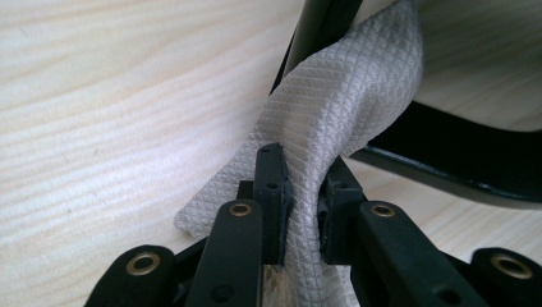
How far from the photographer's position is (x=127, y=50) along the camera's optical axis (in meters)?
0.147

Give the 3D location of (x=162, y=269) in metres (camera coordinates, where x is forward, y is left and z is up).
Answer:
(0.056, 0.022, -0.024)

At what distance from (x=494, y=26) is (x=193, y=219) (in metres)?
0.237

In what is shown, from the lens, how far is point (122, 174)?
0.403 ft

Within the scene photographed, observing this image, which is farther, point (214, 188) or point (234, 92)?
point (234, 92)

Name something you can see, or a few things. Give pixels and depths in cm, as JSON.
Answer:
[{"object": "base rail", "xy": [460, 159], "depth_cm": 13.5}, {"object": "grey cloth", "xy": [331, 120], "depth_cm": 8.4}]

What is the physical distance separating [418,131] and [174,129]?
0.121m

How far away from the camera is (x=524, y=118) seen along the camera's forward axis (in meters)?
0.164

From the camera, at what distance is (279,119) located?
0.321ft

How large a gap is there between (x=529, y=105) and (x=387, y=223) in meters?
0.174

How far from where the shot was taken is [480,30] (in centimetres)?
19.0

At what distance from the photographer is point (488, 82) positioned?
0.565ft

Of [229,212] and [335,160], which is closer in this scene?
[229,212]

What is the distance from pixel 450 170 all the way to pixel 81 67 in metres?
0.191

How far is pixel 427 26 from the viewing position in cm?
18.4

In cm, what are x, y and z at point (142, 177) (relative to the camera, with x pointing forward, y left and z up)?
(12.4, 5.7, -1.1)

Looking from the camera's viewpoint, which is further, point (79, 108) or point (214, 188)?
point (79, 108)

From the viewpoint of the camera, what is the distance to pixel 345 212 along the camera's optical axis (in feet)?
0.249
